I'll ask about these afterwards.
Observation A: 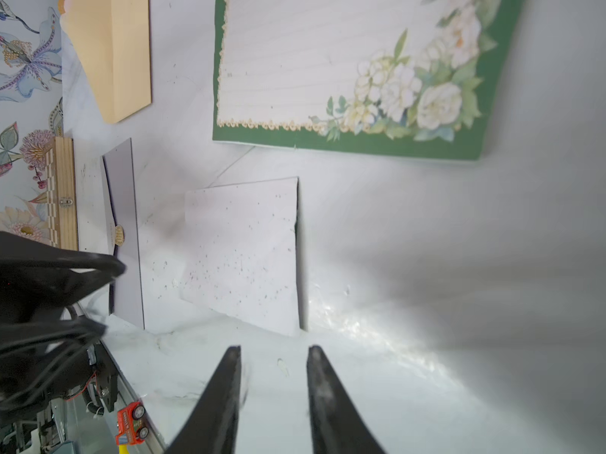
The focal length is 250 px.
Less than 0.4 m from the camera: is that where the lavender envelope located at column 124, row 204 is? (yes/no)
Yes.

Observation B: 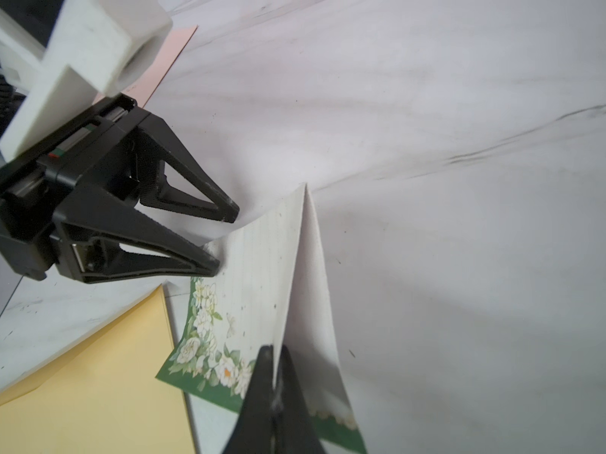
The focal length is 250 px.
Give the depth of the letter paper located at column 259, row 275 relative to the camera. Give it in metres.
0.120 m.

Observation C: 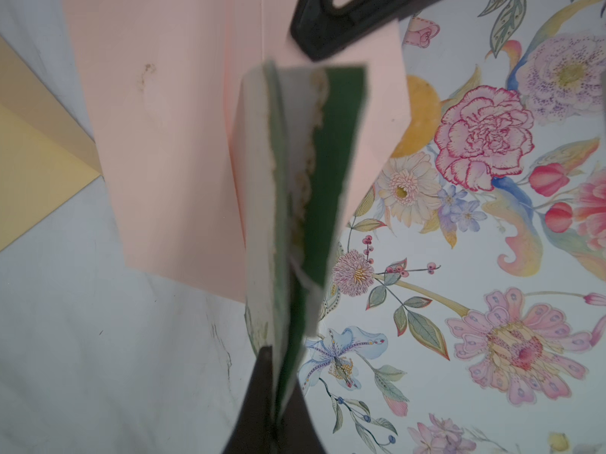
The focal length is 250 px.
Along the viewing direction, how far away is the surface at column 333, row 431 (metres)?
0.571 m.

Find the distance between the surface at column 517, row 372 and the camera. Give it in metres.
0.423 m.

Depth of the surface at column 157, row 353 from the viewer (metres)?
0.255 m.

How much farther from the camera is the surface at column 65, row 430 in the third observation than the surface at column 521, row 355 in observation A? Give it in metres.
0.102 m.

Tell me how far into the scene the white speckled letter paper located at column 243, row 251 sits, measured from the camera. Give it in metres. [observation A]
0.178 m.

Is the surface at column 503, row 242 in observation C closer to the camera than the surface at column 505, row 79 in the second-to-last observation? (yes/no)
No.

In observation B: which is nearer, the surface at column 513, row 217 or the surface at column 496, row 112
The surface at column 513, row 217.

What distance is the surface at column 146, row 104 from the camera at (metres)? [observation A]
0.250 m.

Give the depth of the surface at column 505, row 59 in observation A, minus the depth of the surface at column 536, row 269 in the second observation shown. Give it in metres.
-0.049 m.

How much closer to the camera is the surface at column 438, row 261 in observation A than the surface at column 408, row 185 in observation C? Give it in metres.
0.394 m.

